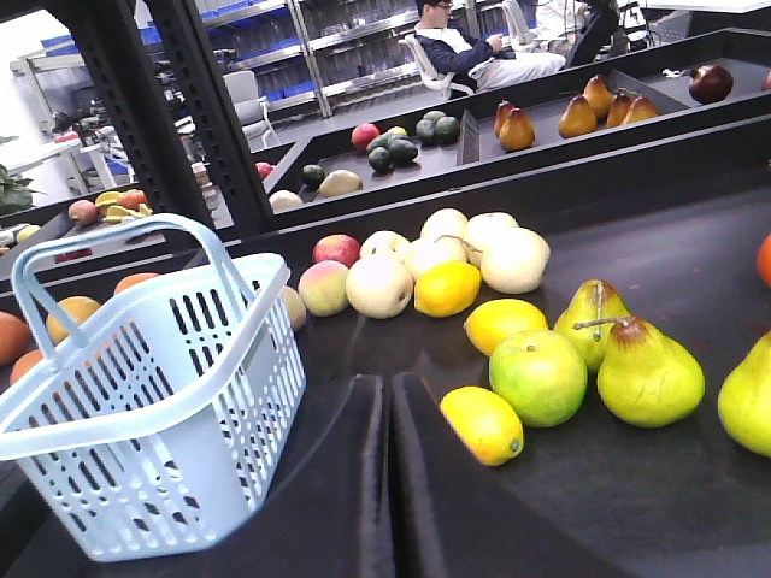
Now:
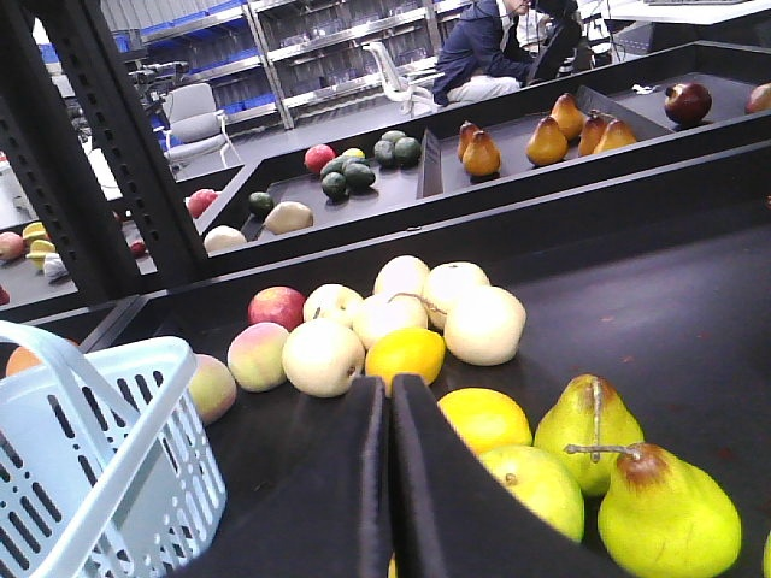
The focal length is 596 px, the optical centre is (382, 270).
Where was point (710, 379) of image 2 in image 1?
[700, 299]
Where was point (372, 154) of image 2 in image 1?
[414, 133]
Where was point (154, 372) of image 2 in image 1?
[253, 281]
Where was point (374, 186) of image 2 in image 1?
[416, 160]
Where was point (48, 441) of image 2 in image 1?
[169, 335]
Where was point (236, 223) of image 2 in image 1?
[293, 189]
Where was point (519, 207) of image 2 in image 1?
[549, 170]
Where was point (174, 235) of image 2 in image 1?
[247, 192]
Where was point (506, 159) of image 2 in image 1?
[540, 135]
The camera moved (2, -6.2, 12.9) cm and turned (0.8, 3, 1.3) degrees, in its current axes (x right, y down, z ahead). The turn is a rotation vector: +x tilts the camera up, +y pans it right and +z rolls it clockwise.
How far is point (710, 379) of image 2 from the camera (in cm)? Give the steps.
Match in image 1: (700, 299)
Lens distortion: small
Without the rotation = (700, 299) rotated by (-0.8, -3, -1.3) degrees = (662, 300)
Disparity in y = 300 - 379 = -79 px
Pixels from centre = 300 - 270 = 30 px
Depth = (focal length × move down - pixels from centre × move ahead) / disparity = (596 × (-6.2) - 30 × 12.9) / (-79) = (-3695.2 - 387) / (-79) = -4082.2 / (-79) = 51.7 cm
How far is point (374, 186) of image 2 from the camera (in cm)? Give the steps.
Match in image 1: (416, 160)
Lens distortion: small
Without the rotation = (416, 160) rotated by (-0.8, -3, -1.3) degrees = (382, 168)
Disparity in y = 168 - 186 = -18 px
Pixels from centre = 168 - 270 = -102 px
Depth = (focal length × move down - pixels from centre × move ahead) / disparity = (596 × (-6.2) - (-102) × 12.9) / (-18) = (-3695.2 - (-1315.8)) / (-18) = -2379.4 / (-18) = 132.2 cm
